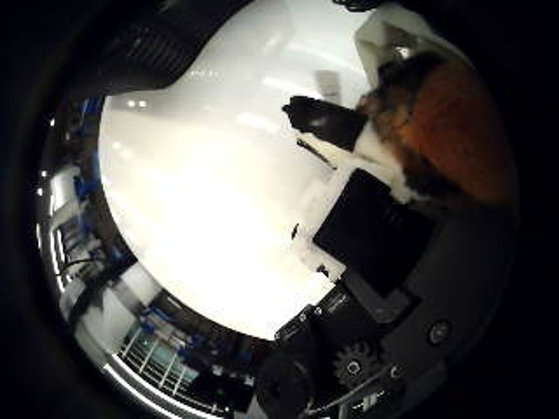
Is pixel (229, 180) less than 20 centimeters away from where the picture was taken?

yep

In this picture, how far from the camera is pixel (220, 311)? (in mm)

184

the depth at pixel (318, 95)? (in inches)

2.9

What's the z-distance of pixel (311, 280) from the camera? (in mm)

127

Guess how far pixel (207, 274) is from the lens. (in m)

0.150

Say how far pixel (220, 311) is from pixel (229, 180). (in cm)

23.4

